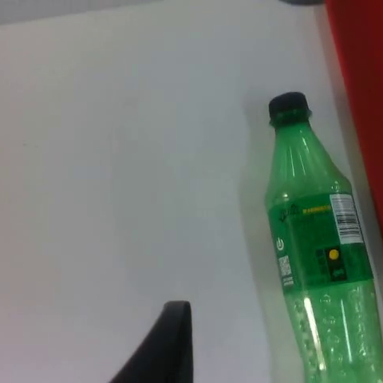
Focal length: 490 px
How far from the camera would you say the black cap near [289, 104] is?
Approximately 35.7 centimeters
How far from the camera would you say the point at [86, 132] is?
Approximately 38.8 centimeters
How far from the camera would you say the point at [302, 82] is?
Approximately 41.1 centimeters
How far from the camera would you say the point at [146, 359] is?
Approximately 8.8 centimeters
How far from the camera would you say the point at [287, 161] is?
Approximately 34.3 centimeters
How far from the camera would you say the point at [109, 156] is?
Approximately 38.4 centimeters
